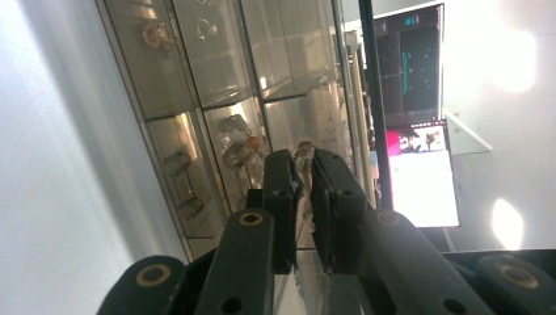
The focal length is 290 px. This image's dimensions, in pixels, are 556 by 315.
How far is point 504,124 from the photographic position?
2.74 meters

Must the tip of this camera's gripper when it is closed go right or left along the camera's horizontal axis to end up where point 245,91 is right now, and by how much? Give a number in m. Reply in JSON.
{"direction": "left", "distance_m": 0.021}

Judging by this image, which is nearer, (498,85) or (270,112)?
(270,112)

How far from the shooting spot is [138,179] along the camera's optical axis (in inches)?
5.68

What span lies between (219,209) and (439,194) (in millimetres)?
1699

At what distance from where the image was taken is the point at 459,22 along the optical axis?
271.6 centimetres

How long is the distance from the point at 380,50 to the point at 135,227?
61.88 inches

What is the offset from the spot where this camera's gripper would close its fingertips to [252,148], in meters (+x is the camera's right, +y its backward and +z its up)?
(-0.020, -0.010, 0.010)

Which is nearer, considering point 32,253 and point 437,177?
point 32,253

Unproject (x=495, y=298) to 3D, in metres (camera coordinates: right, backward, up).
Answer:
(0.040, -0.052, -0.026)

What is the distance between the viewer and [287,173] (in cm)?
8.7

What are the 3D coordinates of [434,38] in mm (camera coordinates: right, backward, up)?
(776, -1397, 583)

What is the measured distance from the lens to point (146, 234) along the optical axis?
0.14m

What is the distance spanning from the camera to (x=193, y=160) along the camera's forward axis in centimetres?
14.3

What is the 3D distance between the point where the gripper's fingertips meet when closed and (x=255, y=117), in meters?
0.03

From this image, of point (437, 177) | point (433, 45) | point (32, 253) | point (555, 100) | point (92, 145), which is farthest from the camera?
point (555, 100)

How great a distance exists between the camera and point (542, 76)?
2396 mm

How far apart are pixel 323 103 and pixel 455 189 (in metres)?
1.73

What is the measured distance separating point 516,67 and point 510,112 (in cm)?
40.4

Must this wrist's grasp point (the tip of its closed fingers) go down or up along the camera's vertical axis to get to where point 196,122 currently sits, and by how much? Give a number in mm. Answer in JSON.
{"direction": "up", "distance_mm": 21}

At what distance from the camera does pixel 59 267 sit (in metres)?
0.10

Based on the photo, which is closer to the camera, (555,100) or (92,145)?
(92,145)

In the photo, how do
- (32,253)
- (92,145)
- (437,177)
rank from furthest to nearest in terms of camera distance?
(437,177)
(92,145)
(32,253)

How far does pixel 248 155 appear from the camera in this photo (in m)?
0.12

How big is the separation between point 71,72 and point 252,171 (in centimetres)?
8.5

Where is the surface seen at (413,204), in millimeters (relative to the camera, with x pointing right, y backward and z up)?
(774, -1614, -268)

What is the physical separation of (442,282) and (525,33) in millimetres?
3355
